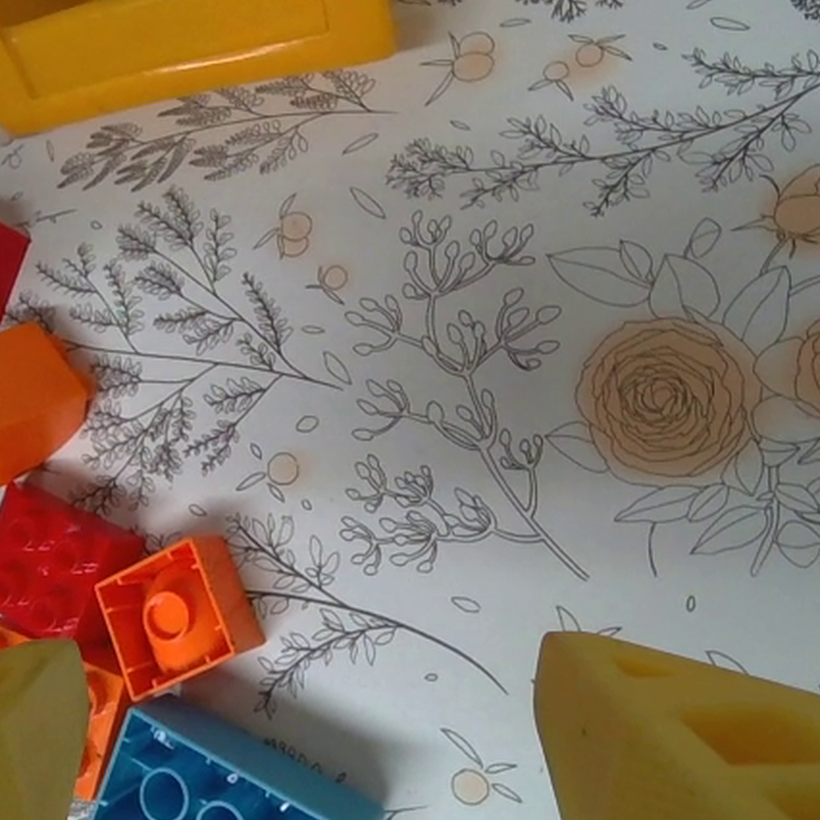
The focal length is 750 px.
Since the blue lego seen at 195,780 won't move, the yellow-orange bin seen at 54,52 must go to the right in the image to meet it.
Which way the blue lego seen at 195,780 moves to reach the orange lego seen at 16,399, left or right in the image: left.
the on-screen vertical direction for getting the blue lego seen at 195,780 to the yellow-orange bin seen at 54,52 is up
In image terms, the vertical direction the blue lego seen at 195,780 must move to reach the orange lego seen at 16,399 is up.
